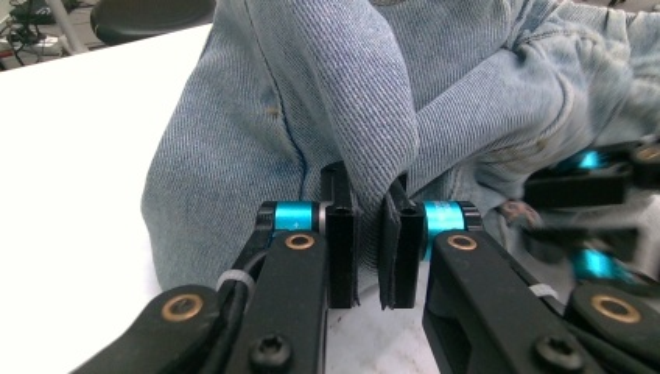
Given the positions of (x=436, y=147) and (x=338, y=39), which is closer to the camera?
(x=338, y=39)

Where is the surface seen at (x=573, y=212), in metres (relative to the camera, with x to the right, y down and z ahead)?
(0.113, 0.012, 0.156)

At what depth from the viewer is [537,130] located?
13.3 centimetres

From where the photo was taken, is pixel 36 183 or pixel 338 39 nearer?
pixel 338 39

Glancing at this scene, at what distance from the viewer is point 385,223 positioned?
0.285ft

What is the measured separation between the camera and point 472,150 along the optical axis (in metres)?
0.123

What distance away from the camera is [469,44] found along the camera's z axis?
132 millimetres

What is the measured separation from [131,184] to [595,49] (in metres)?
0.231

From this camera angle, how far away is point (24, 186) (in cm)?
17.7

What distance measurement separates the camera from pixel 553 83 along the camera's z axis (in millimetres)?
133

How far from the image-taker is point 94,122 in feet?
0.698

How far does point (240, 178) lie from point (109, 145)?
0.138m

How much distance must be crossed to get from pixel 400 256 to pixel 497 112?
0.074 meters

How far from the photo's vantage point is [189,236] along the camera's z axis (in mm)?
115

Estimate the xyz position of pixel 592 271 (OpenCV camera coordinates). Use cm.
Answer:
(8.9, 2.9, 11.4)

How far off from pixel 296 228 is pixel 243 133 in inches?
2.13

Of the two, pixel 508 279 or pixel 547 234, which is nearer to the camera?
pixel 508 279

